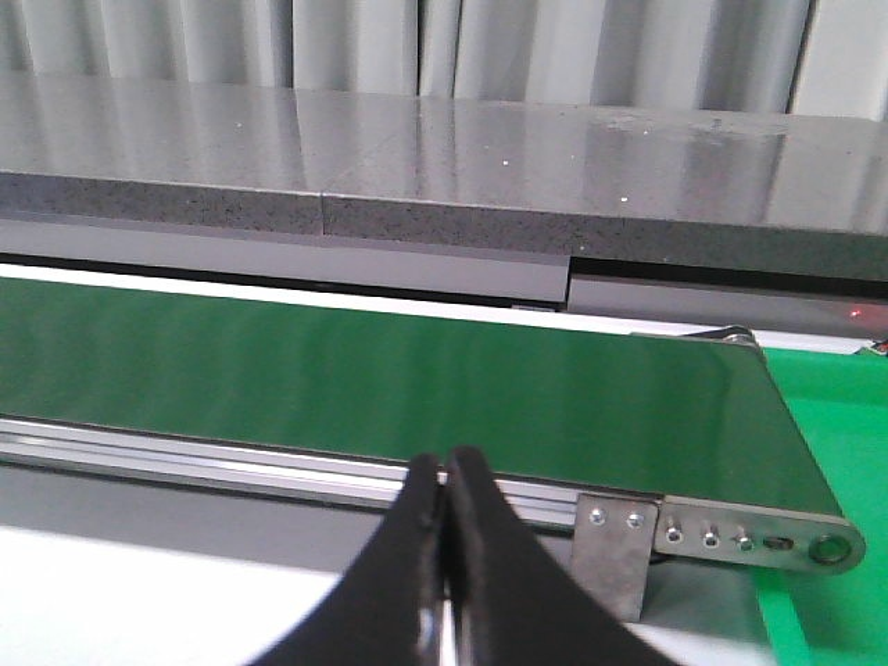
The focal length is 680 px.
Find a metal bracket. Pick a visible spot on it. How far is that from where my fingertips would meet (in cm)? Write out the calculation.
Where the fingertips would meet: pixel (457, 504), depth ≈ 11.7 cm
Metal bracket: pixel (615, 526), depth ≈ 29.6 cm
Forward = object depth − fingertip depth = 29.6 − 11.7 = 17.9 cm
Right of the fingertips ≈ 7.3 cm
Down from the fingertips ≈ 5.8 cm
Distance = √(forward² + right² + down²) = √(17.9² + 7.3² + 5.8²) = 20.2 cm
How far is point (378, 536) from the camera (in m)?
0.086
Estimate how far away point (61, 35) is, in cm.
130.1
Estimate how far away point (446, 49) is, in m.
1.176
